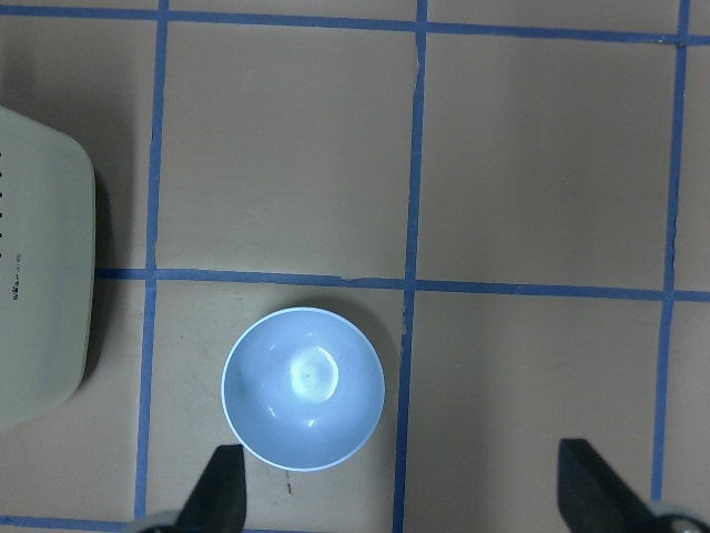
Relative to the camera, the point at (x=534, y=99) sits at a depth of 47.8 cm.
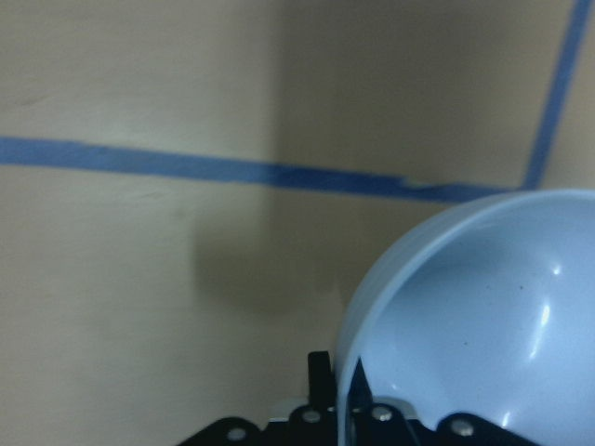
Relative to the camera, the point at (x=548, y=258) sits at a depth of 17.1 cm.
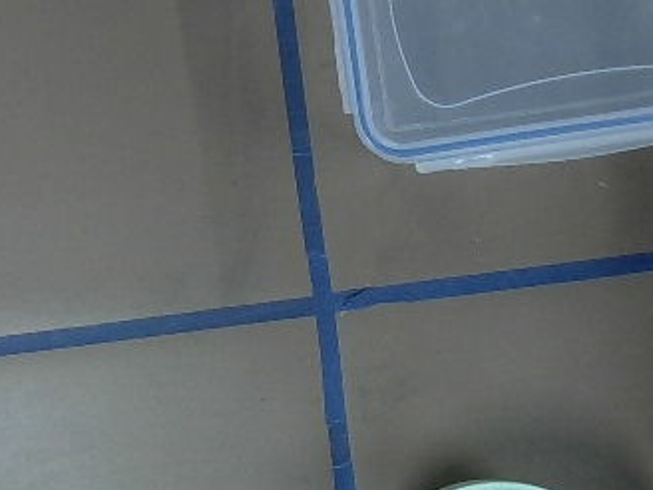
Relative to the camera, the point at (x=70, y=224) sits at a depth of 47.1 cm.
